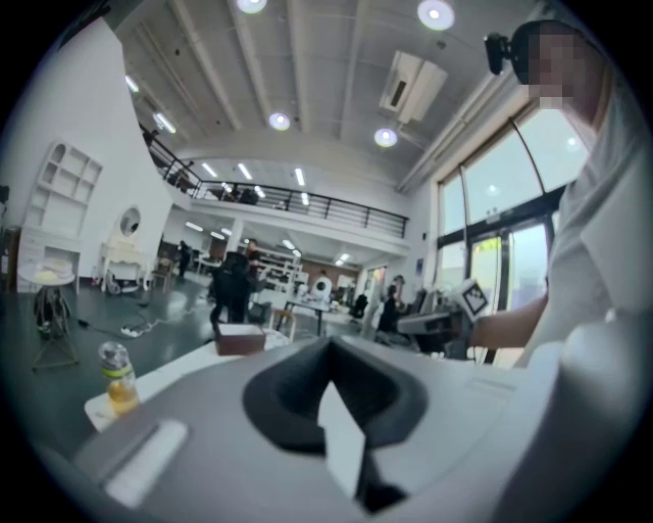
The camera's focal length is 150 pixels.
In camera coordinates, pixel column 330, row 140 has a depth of 4.61 metres.
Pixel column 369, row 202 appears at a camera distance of 4.59 metres.
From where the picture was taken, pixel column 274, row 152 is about 4.63 metres away.
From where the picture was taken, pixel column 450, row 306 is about 0.26 metres away.
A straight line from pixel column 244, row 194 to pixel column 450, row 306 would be 6.09 metres long.
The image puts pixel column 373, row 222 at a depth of 4.52 metres.
